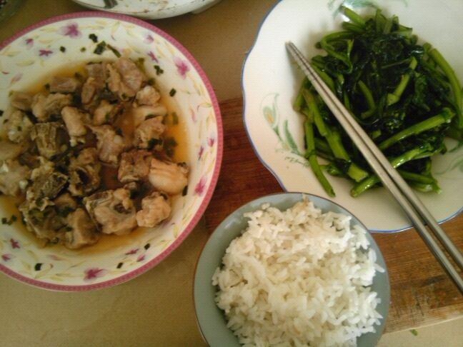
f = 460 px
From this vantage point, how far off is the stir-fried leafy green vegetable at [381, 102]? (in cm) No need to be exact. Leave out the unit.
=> 34
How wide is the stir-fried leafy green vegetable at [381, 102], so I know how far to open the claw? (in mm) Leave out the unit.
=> 129
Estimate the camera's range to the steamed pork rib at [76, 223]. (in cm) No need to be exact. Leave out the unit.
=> 36
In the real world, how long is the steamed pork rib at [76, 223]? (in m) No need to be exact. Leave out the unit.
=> 0.04
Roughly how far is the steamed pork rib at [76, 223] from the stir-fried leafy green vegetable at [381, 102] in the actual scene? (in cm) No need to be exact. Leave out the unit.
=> 25
